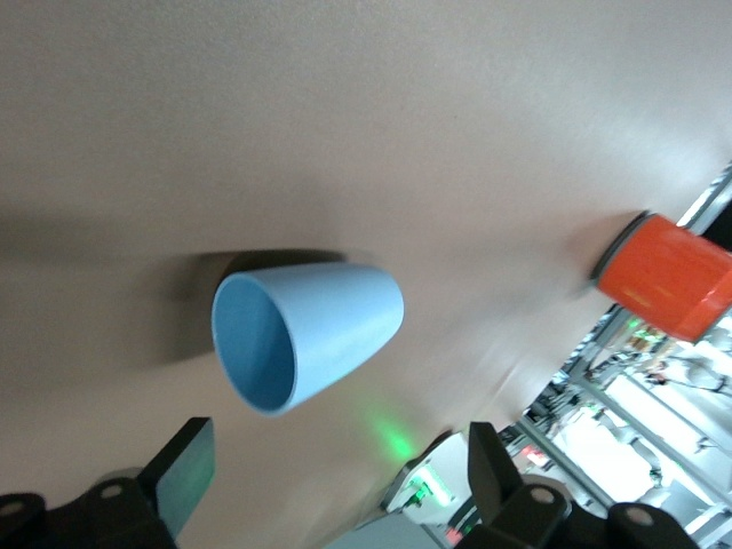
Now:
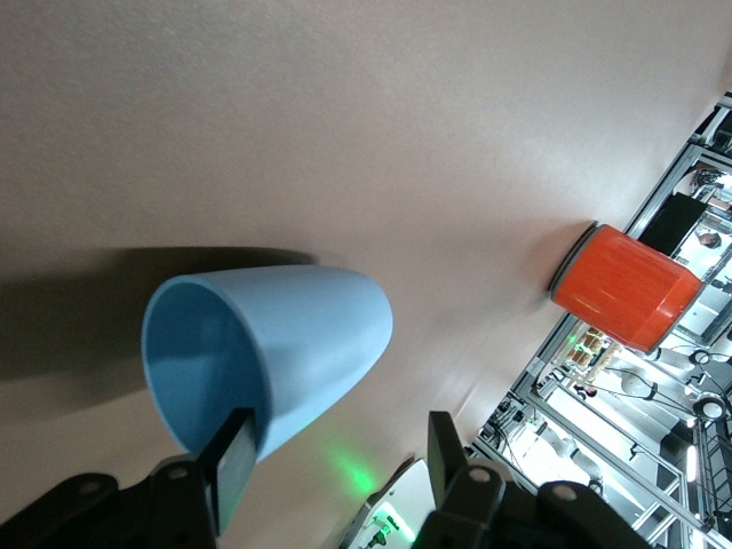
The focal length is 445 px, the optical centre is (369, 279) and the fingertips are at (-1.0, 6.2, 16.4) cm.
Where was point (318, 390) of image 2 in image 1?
[330, 368]
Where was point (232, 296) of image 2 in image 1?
[272, 294]
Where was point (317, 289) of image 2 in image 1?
[341, 284]
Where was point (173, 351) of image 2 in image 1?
[232, 331]
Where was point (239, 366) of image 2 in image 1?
[280, 344]
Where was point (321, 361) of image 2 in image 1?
[337, 343]
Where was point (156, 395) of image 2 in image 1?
[219, 363]
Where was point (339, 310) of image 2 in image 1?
[356, 301]
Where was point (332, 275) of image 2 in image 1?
[355, 271]
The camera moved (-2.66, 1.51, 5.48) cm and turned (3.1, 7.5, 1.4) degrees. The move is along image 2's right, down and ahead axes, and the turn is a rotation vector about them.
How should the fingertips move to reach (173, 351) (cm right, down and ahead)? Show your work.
Same point in image 1: (232, 331)
Lens distortion: small
Corrected for the turn = (232, 331) rotated by (-3.1, -7.5, -1.4) degrees = (165, 363)
Parallax in y = 363 - 351 = 12 px
Pixels from centre = 363 - 279 = 84 px
Depth = (focal length · move down - pixels from centre · move ahead) / parallax = (445 · 1.51 - 84 · 5.48) / 12 = (671.95 - 460.32) / 12 = 211.63 / 12 = 17.6 cm
Right of the camera = (x - centre x) · depth / focal length = (173 - 369) · 17.6 / 445 = -7.8 cm
Down from the camera = (y - centre y) · depth / focal length = (351 - 279) · 17.6 / 445 = 2.8 cm
Offset = (right, down, depth) - fingertips = (-7.8, 2.8, 17.6) - (-1.0, 6.2, 16.4) = (-6.8, -3.4, 1.2) cm
Between the fingers? no
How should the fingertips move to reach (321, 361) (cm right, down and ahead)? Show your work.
Same point in image 1: (337, 343)
Lens distortion: small
Corrected for the turn = (337, 343) rotated by (-3.1, -7.5, -1.4) degrees = (279, 371)
Parallax in x = 279 - 321 = -42 px
Pixels from centre = 279 - 369 = -90 px
Depth = (focal length · move right - pixels from centre · move ahead) / parallax = (445 · (-2.66) - (-90) · 5.48) / (-42) = (-1183.7 - (-493.2)) / (-42) = -690.5 / (-42) = 16.4 cm
Right of the camera = (x - centre x) · depth / focal length = (321 - 369) · 16.4 / 445 = -1.8 cm
Down from the camera = (y - centre y) · depth / focal length = (361 - 279) · 16.4 / 445 = 3.0 cm
Offset = (right, down, depth) - fingertips = (-1.8, 3.0, 16.4) - (-1.0, 6.2, 16.4) = (-0.8, -3.2, 0.0) cm
Between the fingers? no
